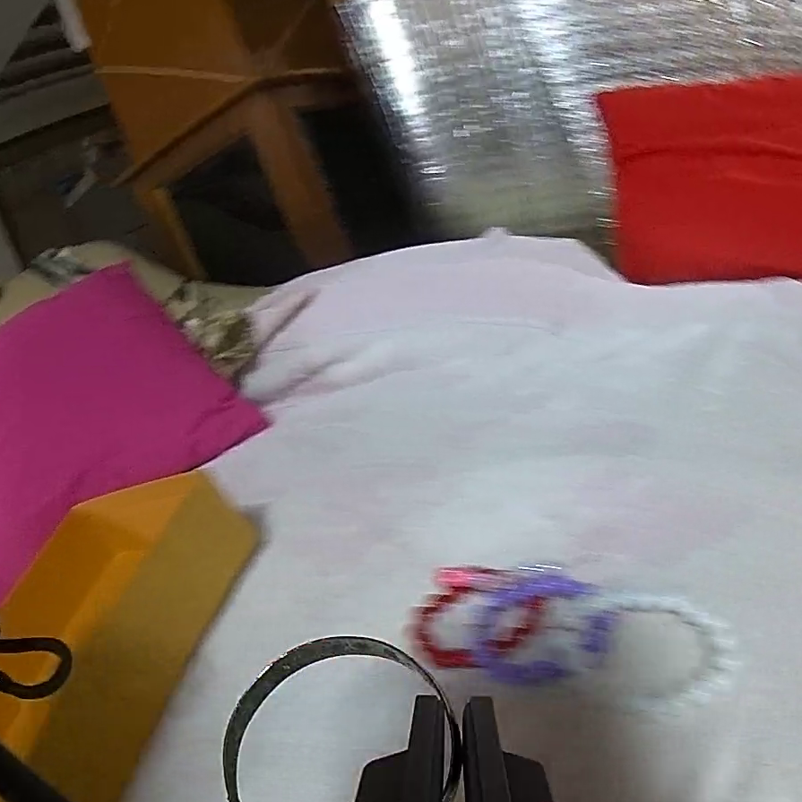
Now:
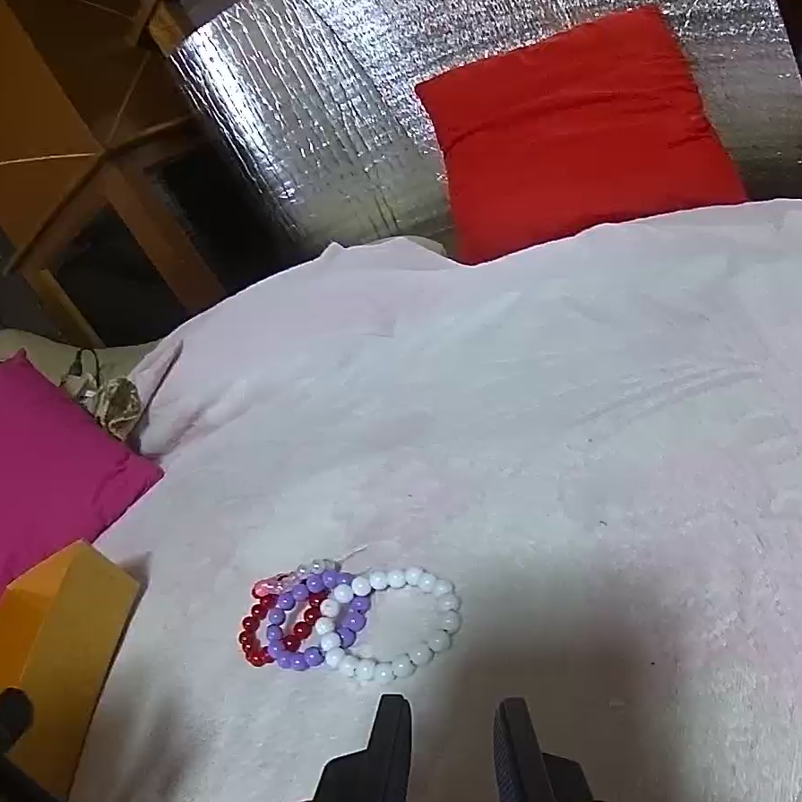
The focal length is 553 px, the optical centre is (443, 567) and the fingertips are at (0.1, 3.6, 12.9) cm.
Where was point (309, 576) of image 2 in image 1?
[530, 576]
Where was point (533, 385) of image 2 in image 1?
[758, 425]
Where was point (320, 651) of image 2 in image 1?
[552, 667]
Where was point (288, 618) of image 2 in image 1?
[499, 620]
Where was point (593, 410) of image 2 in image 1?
out of view
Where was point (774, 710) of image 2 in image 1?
out of view
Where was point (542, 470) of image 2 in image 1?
[790, 516]
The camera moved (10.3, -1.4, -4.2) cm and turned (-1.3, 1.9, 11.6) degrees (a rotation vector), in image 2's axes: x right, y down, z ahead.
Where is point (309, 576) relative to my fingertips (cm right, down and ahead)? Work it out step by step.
Match in image 1: (530, 576)
Lens distortion: small
Without the rotation = (530, 576) rotated by (1.3, -1.9, -11.6) degrees = (510, 548)
Shift in x = 510 - 309 = 201 px
Pixels from centre = 510 - 443 = 67 px
Depth = (focal length · move right - pixels from centre · move ahead) / shift = (553 · 10.3 - 67 · (-4.2)) / 201 = (5695.9 - (-281.4)) / 201 = 5977.3 / 201 = 29.7 cm
Right of the camera ≈ -7.4 cm
Down from the camera ≈ 0.5 cm
Offset = (right, down, depth) - fingertips = (-7.4, 0.5, 29.7) - (0.1, 3.6, 12.9) = (-7.5, -3.1, 16.8) cm
Between the fingers? no
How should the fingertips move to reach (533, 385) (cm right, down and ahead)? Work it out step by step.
Match in image 1: (758, 425)
Lens distortion: too large to triangulate
Estimated depth ≈ 32.8 cm
Right of the camera ≈ 5.6 cm
Down from the camera ≈ -11.3 cm
Offset = (right, down, depth) - fingertips = (5.6, -11.3, 32.8) - (0.1, 3.6, 12.9) = (5.5, -14.9, 19.9) cm
Between the fingers? no
